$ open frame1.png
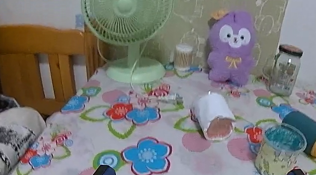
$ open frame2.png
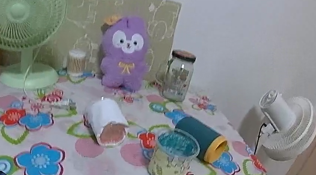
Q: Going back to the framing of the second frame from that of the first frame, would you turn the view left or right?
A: Right
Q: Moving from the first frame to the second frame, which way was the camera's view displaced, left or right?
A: Right
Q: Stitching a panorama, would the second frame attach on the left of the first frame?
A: No
